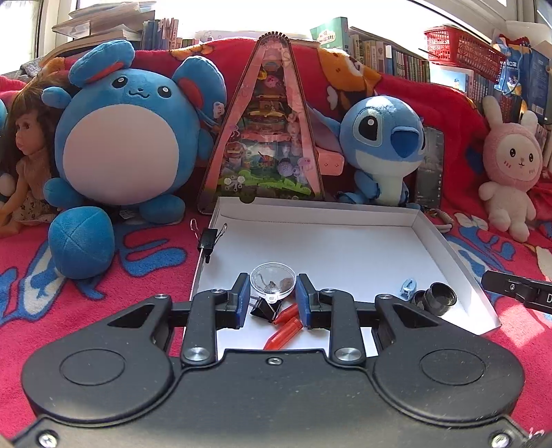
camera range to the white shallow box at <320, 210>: 34 centimeters
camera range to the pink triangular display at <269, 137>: 32 centimeters
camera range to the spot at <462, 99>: 37 centimeters
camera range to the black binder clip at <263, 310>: 21 centimeters
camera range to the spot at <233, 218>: 34 centimeters
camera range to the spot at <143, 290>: 22 centimeters
